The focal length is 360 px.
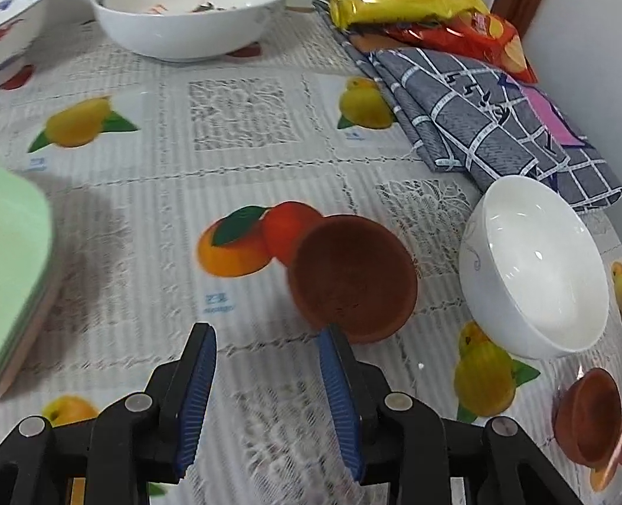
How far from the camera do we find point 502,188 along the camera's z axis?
21.0 cm

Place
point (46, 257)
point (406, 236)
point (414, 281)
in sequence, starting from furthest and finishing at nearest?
1. point (406, 236)
2. point (414, 281)
3. point (46, 257)

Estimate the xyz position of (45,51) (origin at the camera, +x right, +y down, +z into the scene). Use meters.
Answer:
(-0.288, -0.225, 0.274)

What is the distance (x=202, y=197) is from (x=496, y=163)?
205 millimetres

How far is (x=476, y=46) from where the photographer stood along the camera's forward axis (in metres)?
0.36

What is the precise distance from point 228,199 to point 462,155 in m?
0.18

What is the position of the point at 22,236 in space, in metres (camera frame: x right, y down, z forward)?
(-0.165, -0.008, 0.160)

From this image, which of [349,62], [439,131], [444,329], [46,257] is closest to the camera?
[46,257]

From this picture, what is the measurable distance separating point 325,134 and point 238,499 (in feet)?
0.83

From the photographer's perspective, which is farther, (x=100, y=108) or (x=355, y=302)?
(x=100, y=108)

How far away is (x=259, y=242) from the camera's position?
0.21m

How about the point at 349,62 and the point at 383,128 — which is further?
the point at 349,62

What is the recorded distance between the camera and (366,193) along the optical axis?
25.1 cm

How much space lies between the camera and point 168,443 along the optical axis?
2.62 inches

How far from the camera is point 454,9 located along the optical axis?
0.32 m

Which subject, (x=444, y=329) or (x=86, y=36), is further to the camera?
(x=86, y=36)

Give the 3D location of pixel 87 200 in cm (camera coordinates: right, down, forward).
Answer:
(-14.3, -3.3, 20.0)

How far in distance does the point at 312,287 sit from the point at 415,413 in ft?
0.39

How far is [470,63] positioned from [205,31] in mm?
263

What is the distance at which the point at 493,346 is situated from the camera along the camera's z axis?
0.21 meters

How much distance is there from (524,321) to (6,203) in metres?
0.30

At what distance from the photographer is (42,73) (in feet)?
0.83

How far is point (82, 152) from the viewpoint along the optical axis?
0.22 m
